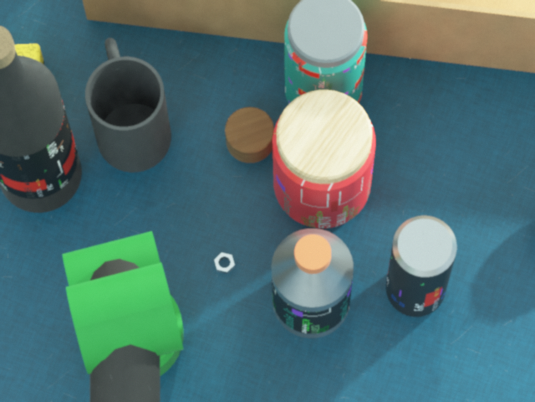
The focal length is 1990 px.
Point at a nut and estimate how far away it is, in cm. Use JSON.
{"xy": [223, 257], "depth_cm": 177.8}
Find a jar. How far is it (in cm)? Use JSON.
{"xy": [323, 158], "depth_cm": 167.4}
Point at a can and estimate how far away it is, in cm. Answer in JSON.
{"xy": [420, 265], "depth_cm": 163.9}
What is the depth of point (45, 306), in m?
1.771
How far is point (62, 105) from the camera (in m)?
1.657
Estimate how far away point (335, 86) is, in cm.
173.0
